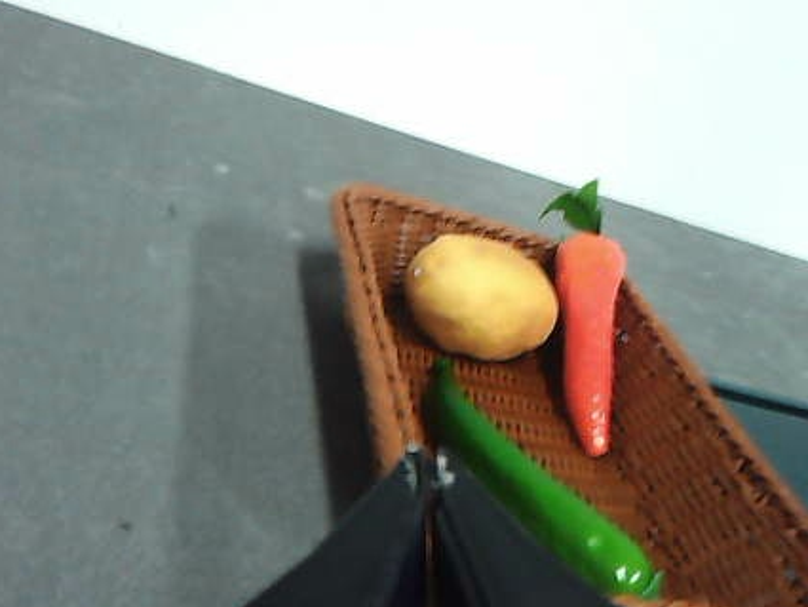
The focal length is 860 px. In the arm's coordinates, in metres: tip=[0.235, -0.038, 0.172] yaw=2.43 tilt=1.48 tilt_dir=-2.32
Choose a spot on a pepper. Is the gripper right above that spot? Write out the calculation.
Pepper: at (538, 491)
Spot straight below the gripper: below the picture
Error right in the picture: about 0.091 m
Error up in the picture: about 0.178 m
Picture right, in the arm's axes = (cos(yaw), sin(yaw)) = (cos(2.43), sin(2.43)) = (-0.757, 0.653)
Picture up, in the arm's axes = (-sin(yaw), cos(yaw)) = (-0.653, -0.757)
Move = error right * picture right + error up * picture up = 0.091 * (-0.757, 0.653) + 0.178 * (-0.653, -0.757) = (-0.185, -0.075) m
Target = tip + move = (0.235, -0.038) + (-0.185, -0.075) = (0.050, -0.113) m
Length of the move = sqrt((-0.185)^2 + (-0.075)^2) = 0.200 m
Lined up (within 0.02 m)? 0.200 >= 0.02, so no
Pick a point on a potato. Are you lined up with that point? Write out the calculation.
Potato: at (481, 297)
Spot straight below the gripper: below the picture
Error right in the picture: about 0.063 m
Error up in the picture: about 0.291 m
Picture right, in the arm's axes = (cos(yaw), sin(yaw)) = (cos(2.43), sin(2.43)) = (-0.757, 0.653)
Picture up, in the arm's axes = (-sin(yaw), cos(yaw)) = (-0.653, -0.757)
Move = error right * picture right + error up * picture up = 0.063 * (-0.757, 0.653) + 0.291 * (-0.653, -0.757) = (-0.238, -0.179) m
Target = tip + move = (0.235, -0.038) + (-0.238, -0.179) = (-0.003, -0.217) m
Length of the move = sqrt((-0.238)^2 + (-0.179)^2) = 0.298 m
Lined up (within 0.02 m)? 0.298 >= 0.02, so no
